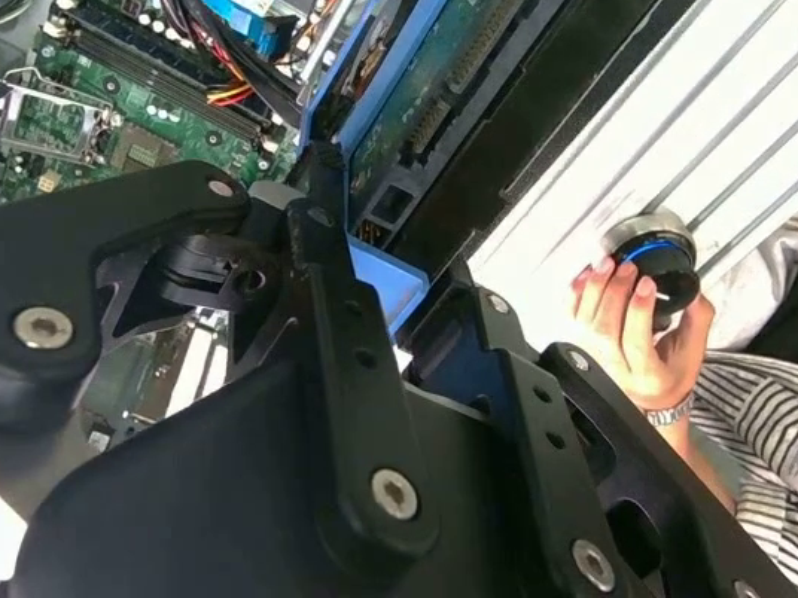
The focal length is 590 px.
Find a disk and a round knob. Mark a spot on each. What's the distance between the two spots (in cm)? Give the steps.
Disk: pixel (457, 49), depth ≈ 11.4 cm
Round knob: pixel (657, 268), depth ≈ 42.3 cm
Gap in the image plane ≈ 21.6 cm
Depth gap = 42.3 − 11.4 = 30.9 cm
Straight-line distance = √(gap in the image plane² + depth gap²) = √(21.6² + 30.9²) = 37.7 cm
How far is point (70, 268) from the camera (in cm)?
7.5
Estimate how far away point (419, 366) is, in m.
0.126
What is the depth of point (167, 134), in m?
0.410
